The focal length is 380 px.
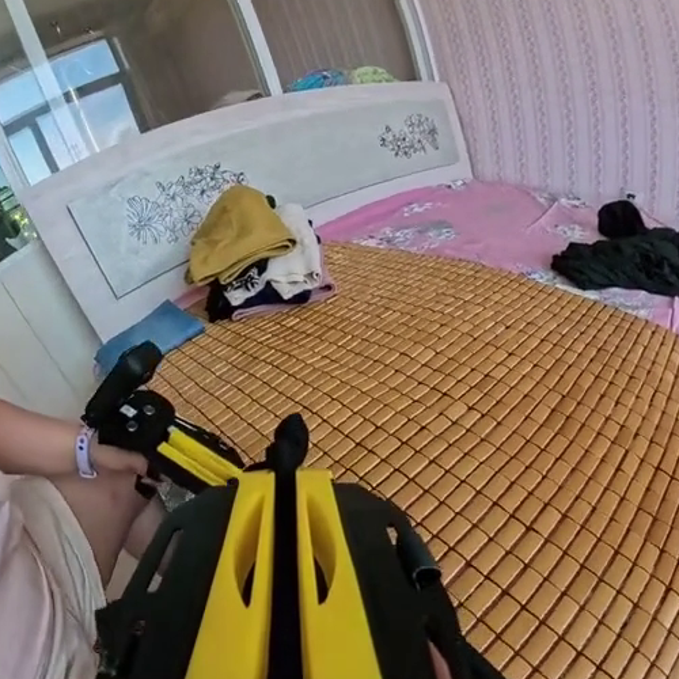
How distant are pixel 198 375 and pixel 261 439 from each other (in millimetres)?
293

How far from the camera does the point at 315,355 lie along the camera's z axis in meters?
0.746

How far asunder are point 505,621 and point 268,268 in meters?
0.826

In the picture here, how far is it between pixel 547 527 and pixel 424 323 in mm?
479

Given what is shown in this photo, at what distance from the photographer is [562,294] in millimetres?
832

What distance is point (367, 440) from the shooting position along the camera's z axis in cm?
52.5

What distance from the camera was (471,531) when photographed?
0.378m

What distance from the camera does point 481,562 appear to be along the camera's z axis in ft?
1.125

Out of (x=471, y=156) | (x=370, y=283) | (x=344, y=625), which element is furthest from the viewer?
(x=471, y=156)

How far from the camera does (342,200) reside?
1.566m

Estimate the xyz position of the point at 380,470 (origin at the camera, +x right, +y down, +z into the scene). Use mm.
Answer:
(57, 166, 474)

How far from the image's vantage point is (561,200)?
1.556m

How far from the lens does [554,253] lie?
1041 mm

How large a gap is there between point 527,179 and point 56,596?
7.471 feet

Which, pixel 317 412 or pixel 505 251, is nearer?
pixel 317 412

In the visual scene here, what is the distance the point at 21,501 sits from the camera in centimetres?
35.9

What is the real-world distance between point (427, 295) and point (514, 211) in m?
0.845

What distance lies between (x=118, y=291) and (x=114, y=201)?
0.290 metres

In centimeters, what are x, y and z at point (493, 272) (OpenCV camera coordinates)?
(38.9, -18.6, 96.0)

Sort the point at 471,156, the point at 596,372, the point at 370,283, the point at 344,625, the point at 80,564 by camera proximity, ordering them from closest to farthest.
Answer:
the point at 344,625
the point at 80,564
the point at 596,372
the point at 370,283
the point at 471,156

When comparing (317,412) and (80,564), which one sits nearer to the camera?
(80,564)

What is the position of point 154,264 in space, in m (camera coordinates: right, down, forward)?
(-0.580, -0.274, 1.160)

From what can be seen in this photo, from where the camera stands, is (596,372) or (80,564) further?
(596,372)
